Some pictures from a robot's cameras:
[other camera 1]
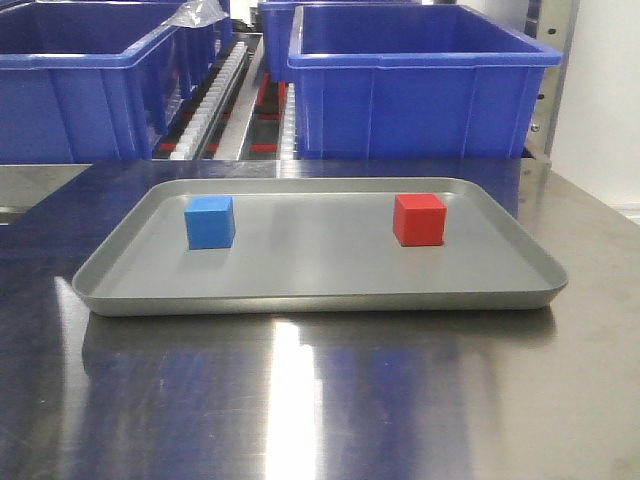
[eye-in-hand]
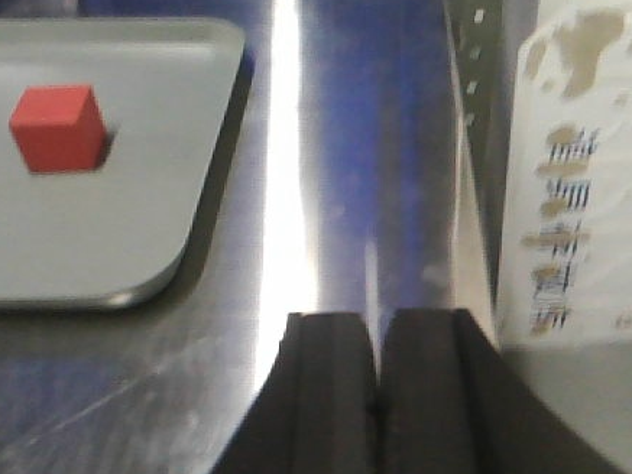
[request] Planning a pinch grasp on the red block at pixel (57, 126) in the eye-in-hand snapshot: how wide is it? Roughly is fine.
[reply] 48 mm
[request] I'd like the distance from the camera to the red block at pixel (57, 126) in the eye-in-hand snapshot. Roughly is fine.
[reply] 369 mm
